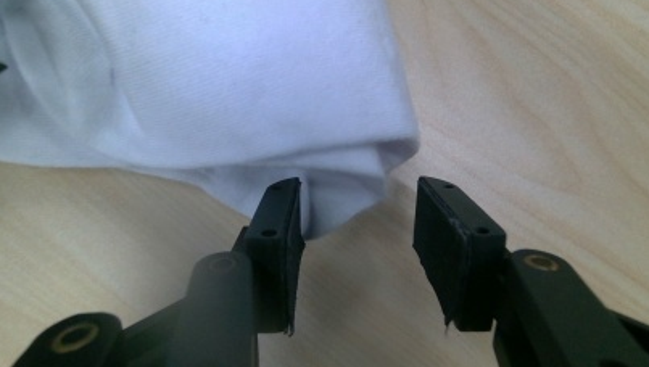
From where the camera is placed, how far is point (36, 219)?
0.130m

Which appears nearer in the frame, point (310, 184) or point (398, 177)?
point (310, 184)

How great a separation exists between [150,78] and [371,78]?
0.157 ft

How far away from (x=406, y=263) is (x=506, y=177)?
46 millimetres

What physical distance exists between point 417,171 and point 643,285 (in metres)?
0.088

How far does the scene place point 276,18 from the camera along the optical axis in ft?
0.234

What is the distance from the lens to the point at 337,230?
125 millimetres

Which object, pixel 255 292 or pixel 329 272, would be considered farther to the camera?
pixel 329 272

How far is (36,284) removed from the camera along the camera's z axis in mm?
130

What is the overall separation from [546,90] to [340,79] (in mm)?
88

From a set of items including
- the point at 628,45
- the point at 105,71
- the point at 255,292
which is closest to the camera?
the point at 255,292

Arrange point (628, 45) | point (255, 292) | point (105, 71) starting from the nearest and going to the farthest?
point (255, 292) → point (105, 71) → point (628, 45)

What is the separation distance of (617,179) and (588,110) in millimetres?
26

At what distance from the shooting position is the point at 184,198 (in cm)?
12.7

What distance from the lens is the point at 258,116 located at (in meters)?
0.075

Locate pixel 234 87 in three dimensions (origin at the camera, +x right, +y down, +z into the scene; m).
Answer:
(-0.019, -0.020, 0.074)

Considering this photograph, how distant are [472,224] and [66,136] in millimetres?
108

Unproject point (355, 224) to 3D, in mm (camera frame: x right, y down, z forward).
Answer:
(11, 15, 124)

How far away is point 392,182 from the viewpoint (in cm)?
12.3

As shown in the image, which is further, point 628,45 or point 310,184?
point 628,45

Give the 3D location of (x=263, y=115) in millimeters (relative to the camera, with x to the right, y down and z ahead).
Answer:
(-13, -15, 75)

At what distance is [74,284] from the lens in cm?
12.9

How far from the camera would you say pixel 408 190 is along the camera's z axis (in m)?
0.123
